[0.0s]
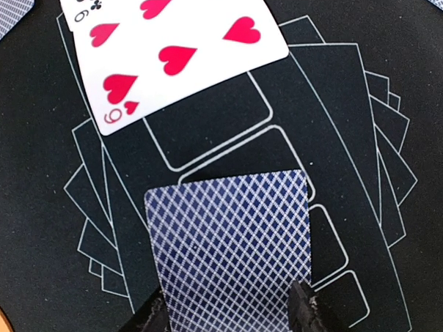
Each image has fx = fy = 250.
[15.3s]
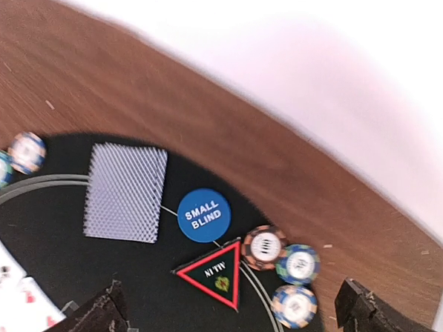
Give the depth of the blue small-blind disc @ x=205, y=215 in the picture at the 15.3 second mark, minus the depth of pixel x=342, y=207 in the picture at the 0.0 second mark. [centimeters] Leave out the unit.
13.2

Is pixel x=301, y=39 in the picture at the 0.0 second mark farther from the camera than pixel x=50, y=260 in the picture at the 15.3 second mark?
no

